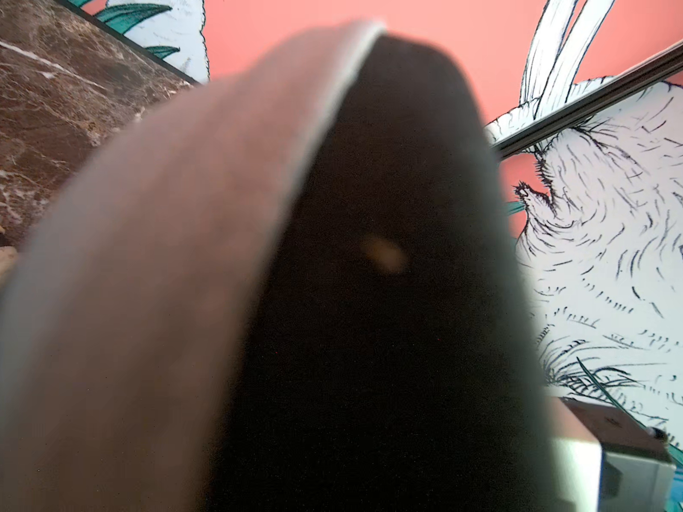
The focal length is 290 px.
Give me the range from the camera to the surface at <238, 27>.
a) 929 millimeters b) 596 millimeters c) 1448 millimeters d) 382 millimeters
d)
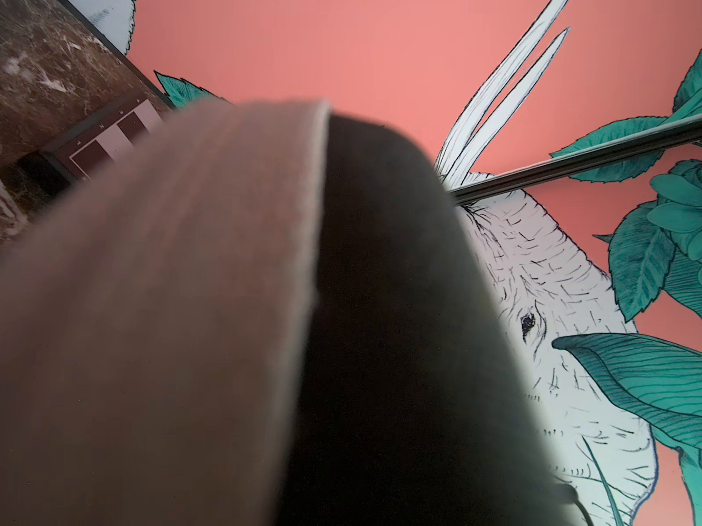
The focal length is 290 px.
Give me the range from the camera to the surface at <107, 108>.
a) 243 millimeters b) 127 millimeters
a)
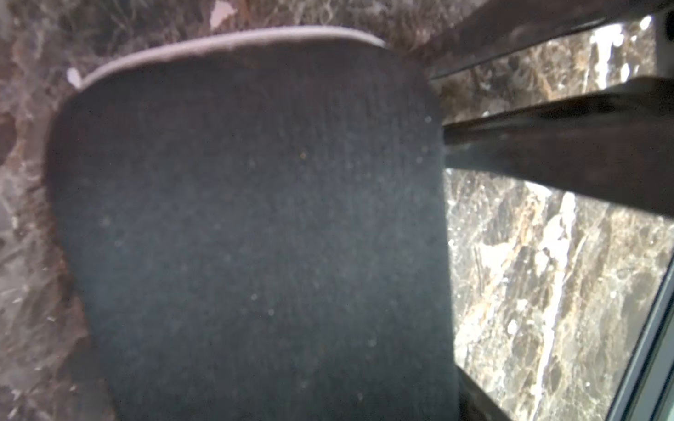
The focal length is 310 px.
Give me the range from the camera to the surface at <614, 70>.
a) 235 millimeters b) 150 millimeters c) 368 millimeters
b)
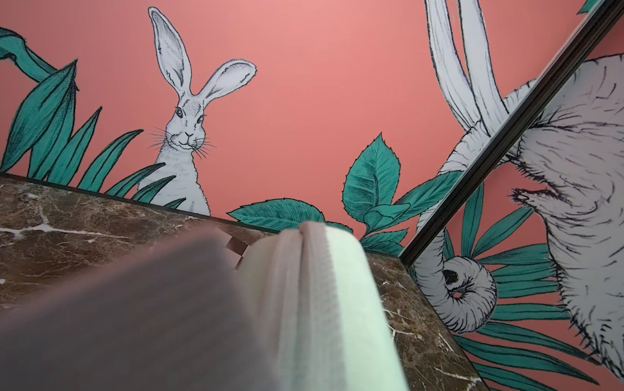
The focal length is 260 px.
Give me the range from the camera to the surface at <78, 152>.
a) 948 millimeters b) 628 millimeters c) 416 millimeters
c)
